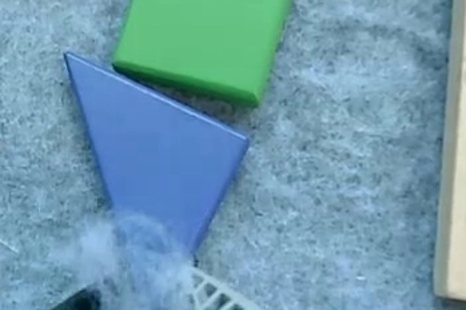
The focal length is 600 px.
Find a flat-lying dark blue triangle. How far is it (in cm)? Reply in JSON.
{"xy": [168, 159], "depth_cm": 13.0}
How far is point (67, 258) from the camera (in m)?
0.138
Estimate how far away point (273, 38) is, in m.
0.131
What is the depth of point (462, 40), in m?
0.129
